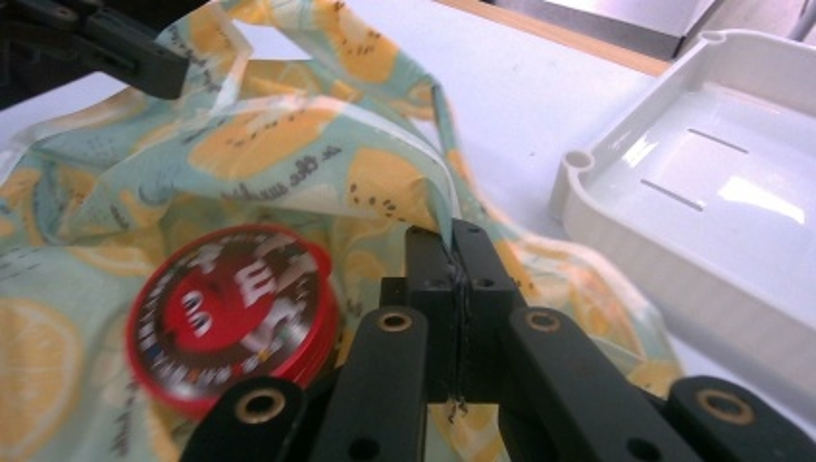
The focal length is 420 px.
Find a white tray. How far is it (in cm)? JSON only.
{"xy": [693, 203], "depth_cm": 23.5}
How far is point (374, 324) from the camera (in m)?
0.07
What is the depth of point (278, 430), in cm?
5.1
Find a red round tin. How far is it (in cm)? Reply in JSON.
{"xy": [235, 308], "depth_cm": 12.6}
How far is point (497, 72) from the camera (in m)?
0.33
